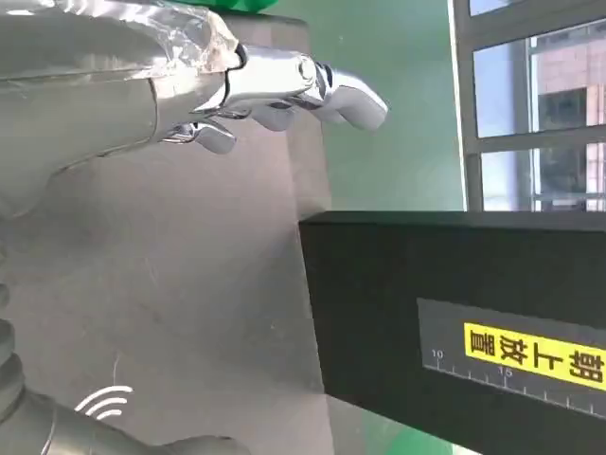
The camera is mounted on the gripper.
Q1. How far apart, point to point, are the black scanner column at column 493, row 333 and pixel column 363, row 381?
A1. about 0.104 meters

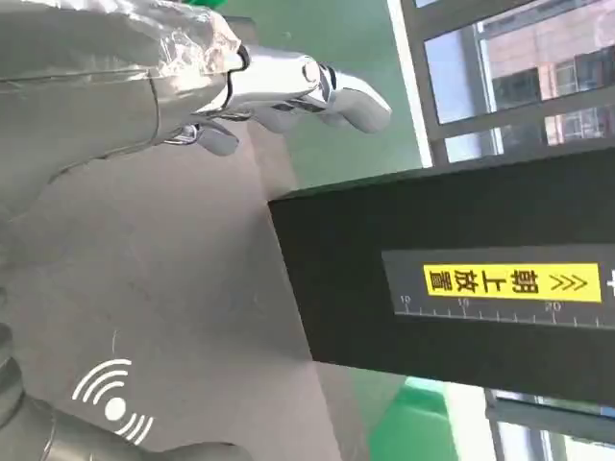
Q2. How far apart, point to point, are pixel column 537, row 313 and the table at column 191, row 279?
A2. about 0.196 meters

